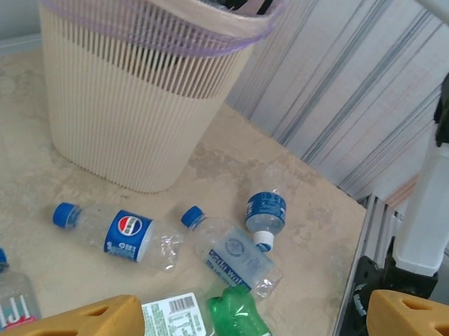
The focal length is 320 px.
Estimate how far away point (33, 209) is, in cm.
40.3
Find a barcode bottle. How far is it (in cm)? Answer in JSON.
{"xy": [229, 250], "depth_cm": 43.1}
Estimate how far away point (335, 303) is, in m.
0.53
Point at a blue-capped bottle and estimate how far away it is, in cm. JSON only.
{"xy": [136, 238], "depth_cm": 37.9}
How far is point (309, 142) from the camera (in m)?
0.78
